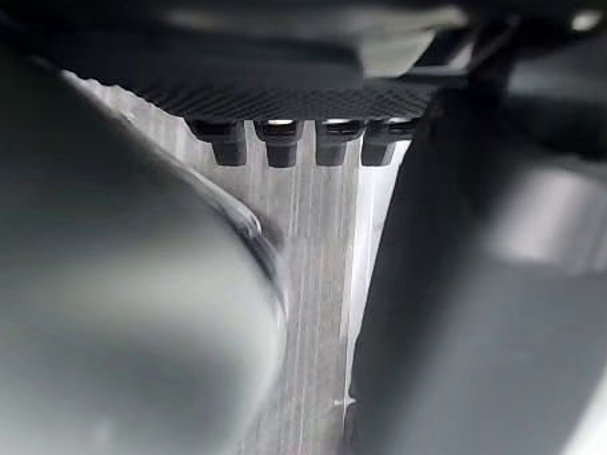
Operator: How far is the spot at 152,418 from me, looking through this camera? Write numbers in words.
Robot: Nine centimetres
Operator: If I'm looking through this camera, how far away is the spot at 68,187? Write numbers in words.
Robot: Seven centimetres
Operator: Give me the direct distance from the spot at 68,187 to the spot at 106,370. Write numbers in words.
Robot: Three centimetres
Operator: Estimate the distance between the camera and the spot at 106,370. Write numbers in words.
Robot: Seven centimetres
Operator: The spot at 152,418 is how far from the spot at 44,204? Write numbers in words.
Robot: Six centimetres
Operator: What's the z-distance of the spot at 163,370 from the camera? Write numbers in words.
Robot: Nine centimetres
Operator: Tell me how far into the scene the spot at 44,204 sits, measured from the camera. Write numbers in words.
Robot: Six centimetres
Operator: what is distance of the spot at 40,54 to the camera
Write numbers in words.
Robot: Six centimetres
